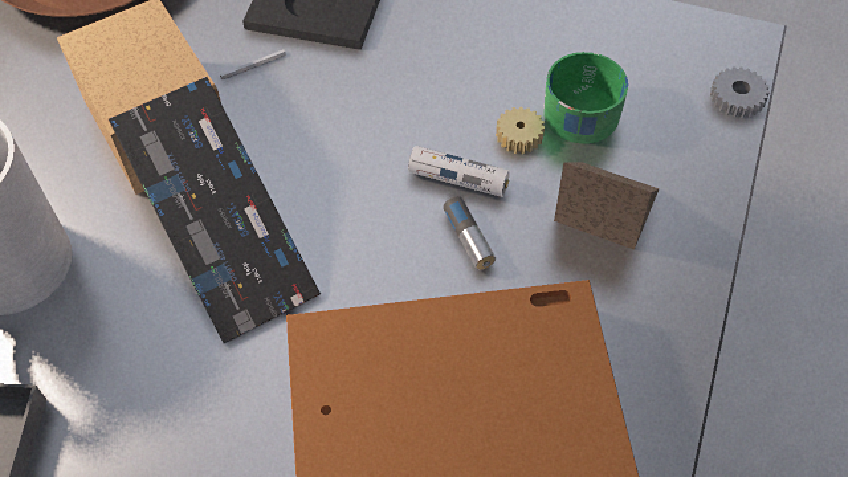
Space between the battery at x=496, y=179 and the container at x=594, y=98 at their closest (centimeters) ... 5
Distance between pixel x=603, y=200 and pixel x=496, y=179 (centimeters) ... 7
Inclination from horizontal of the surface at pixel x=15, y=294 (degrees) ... 90
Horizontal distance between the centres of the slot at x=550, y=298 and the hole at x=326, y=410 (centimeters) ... 14
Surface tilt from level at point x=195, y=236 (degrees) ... 25
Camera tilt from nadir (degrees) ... 33
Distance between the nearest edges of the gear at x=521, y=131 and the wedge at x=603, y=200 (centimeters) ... 3
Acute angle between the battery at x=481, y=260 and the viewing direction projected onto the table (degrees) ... 23
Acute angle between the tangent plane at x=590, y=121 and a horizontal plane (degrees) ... 89
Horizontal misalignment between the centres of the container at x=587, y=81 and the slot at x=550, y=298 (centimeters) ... 17
